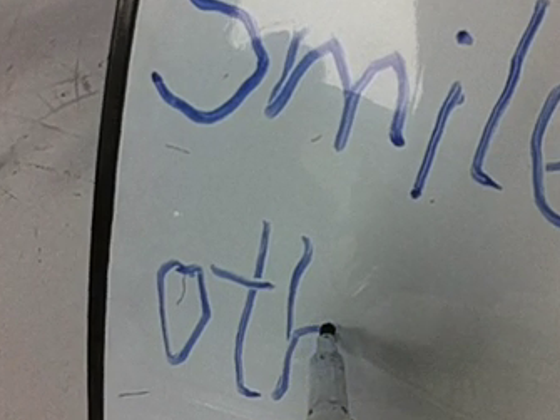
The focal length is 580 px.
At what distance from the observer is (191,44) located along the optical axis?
0.431 ft

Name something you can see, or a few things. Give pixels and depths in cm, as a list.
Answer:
- marker (328, 412): 11.0 cm
- board (473, 362): 13.6 cm

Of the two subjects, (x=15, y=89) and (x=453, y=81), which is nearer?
(x=453, y=81)

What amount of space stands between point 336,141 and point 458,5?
0.041 meters

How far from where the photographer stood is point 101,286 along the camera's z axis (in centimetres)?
16.0

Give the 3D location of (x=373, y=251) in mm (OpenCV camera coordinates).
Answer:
(22, 10, 135)

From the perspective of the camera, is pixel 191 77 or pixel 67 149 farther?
pixel 67 149

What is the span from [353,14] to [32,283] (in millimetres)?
205

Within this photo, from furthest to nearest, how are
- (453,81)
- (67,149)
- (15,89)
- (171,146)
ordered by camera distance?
1. (15,89)
2. (67,149)
3. (171,146)
4. (453,81)

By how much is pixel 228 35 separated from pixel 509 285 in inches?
3.46

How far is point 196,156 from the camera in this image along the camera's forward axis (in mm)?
140

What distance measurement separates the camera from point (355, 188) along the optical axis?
0.131 meters

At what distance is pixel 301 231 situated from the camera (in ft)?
0.454

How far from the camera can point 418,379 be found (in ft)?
0.466

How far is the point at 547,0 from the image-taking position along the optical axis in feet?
0.352

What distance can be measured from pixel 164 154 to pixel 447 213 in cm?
7.0

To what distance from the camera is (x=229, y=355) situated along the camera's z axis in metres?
0.156

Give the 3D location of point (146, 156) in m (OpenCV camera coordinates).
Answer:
(-0.034, -0.014, 0.143)
